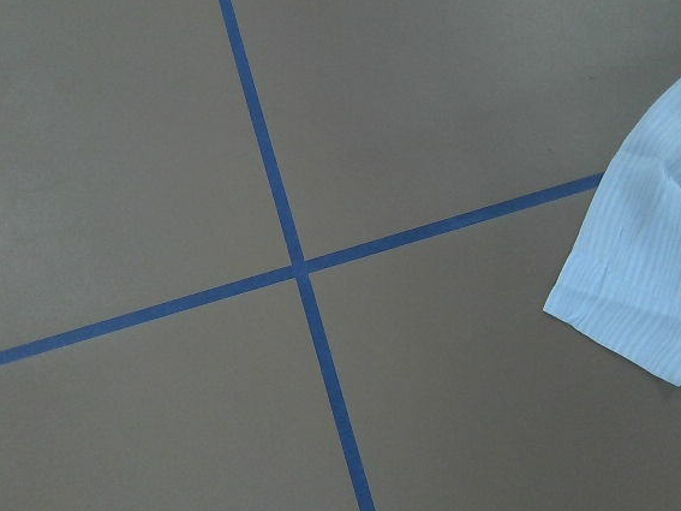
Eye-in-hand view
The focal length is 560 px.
Give the depth of the surface at (575, 131) relative to the camera. A rough figure will do.
42 cm

Give the depth of the cuff seen at (644, 315) relative to the camera. A rough figure will do.
38 cm

Give the depth of the surface at (208, 388) relative to the camera. A rough figure will do.
40 cm

